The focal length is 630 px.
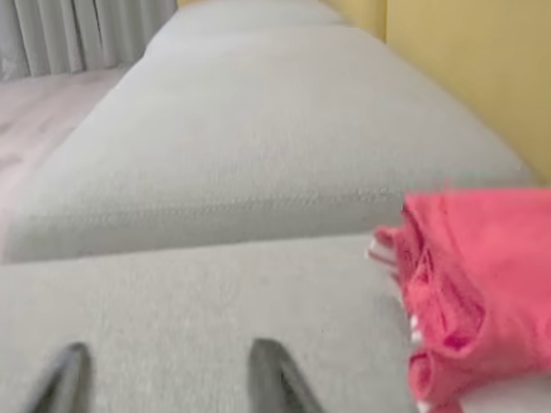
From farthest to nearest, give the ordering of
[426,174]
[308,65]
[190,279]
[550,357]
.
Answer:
[308,65], [426,174], [190,279], [550,357]

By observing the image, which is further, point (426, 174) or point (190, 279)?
point (426, 174)

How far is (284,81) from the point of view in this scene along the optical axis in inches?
36.50

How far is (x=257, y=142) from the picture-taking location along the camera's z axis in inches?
27.25

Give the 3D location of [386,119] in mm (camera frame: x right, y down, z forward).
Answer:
(118, -92, 743)

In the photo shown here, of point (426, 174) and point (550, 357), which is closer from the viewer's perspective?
point (550, 357)

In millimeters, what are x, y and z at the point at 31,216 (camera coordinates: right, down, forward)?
(-251, 7, 621)

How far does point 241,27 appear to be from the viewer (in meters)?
1.776

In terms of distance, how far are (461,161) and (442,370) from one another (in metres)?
0.465

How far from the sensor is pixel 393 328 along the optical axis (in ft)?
1.002

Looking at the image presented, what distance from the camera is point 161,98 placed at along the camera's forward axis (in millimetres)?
914

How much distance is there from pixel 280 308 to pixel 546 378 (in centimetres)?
13.4

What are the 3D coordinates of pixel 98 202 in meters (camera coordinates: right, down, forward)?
(-0.180, -0.006, 0.625)

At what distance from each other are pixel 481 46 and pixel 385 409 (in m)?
0.758

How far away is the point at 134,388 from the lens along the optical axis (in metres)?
0.258

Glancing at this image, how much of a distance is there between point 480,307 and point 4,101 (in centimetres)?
313.0

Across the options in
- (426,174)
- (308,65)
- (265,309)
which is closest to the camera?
(265,309)

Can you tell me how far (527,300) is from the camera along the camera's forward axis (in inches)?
8.92

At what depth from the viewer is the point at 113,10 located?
11.716 ft

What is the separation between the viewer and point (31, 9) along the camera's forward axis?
3.530 m

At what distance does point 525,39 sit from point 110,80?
2791 mm

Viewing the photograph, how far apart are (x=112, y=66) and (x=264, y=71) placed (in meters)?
2.871

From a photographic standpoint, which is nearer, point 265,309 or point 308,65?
point 265,309
